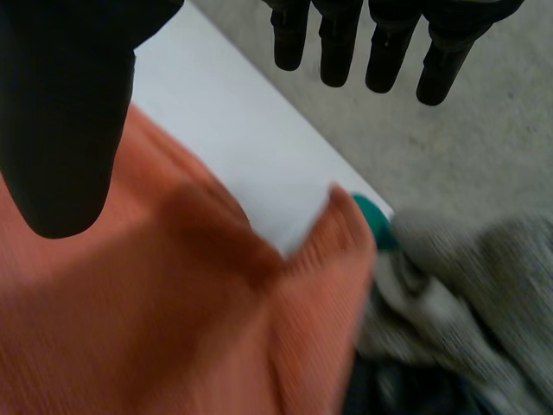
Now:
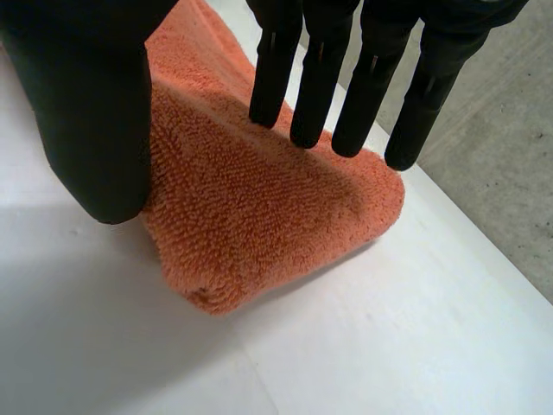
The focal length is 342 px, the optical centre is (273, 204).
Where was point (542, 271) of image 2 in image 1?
[314, 110]
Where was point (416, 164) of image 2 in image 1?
[214, 26]
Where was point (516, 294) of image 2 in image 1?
[279, 123]
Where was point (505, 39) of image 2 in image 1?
out of view
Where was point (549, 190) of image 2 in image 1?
[312, 37]
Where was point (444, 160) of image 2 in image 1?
[236, 19]
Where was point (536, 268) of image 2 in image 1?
[310, 108]
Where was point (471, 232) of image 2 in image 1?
[255, 81]
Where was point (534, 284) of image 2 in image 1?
[310, 122]
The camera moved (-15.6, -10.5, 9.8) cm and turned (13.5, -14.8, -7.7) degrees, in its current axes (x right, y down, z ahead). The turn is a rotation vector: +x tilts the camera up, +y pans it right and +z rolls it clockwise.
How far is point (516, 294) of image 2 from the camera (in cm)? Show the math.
In image 1: (279, 123)
Lens distortion: small
With the camera's turn undone = (279, 123) rotated by (-13.5, 14.8, 7.7) degrees = (374, 211)
Shift in x = 374 - 516 = -142 px
Pixels from centre = 374 - 273 = 101 px
Depth = (focal length × move right - pixels from centre × move ahead) / shift = (342 × (-15.6) - 101 × 9.8) / (-142) = (-5335.2 - 989.8) / (-142) = -6325 / (-142) = 44.5 cm
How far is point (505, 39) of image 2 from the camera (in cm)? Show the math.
In image 1: out of view, so can't triangulate
Depth by eye ≈ 51.7 cm
